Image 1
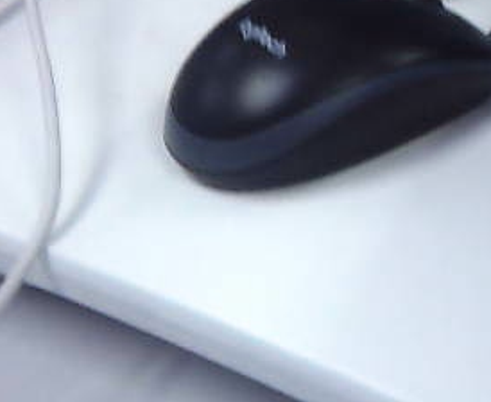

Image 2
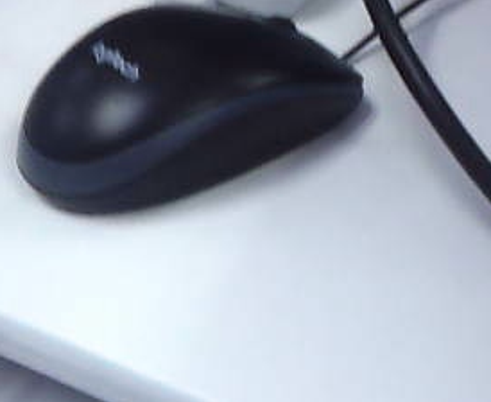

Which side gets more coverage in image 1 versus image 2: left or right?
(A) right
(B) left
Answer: (B)
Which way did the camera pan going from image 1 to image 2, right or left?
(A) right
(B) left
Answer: (A)
